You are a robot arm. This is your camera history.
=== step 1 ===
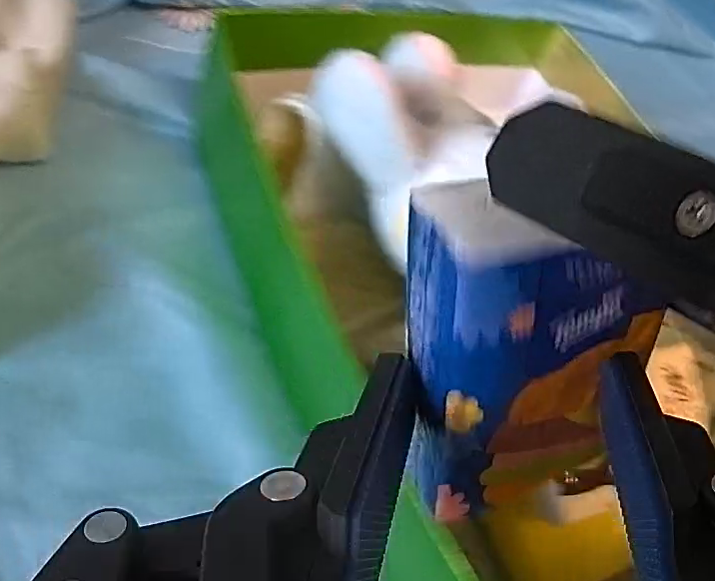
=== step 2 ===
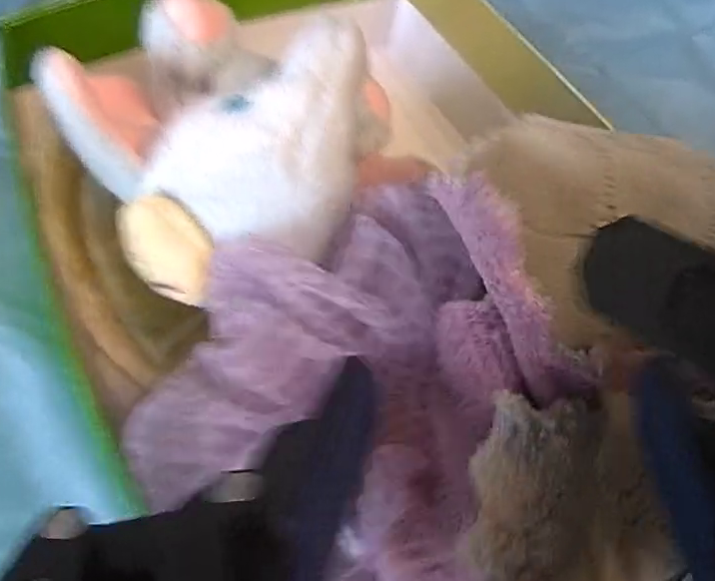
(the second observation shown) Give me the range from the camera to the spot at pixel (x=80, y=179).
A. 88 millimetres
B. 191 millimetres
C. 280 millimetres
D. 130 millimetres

B. 191 millimetres

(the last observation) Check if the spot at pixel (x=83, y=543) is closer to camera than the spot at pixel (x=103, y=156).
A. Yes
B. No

A. Yes

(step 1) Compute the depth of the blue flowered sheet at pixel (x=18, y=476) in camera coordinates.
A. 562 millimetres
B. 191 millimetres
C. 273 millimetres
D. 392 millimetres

B. 191 millimetres

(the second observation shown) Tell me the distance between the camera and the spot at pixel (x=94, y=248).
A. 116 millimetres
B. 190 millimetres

B. 190 millimetres

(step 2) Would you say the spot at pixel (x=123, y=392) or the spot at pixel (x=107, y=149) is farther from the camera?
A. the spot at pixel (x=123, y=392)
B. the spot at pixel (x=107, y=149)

A. the spot at pixel (x=123, y=392)

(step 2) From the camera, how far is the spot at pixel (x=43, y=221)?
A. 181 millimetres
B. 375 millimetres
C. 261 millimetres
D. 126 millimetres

A. 181 millimetres

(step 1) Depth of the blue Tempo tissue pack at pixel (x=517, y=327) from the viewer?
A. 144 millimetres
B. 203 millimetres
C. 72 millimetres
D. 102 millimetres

D. 102 millimetres

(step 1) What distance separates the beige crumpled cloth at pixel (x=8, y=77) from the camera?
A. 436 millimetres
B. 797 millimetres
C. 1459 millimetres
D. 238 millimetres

D. 238 millimetres

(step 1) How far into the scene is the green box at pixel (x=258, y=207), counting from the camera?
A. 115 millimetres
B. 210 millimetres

B. 210 millimetres

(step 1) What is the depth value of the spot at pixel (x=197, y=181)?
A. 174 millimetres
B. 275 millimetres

B. 275 millimetres

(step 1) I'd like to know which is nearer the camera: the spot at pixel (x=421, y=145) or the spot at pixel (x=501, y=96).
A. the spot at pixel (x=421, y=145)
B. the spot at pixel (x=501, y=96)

A. the spot at pixel (x=421, y=145)

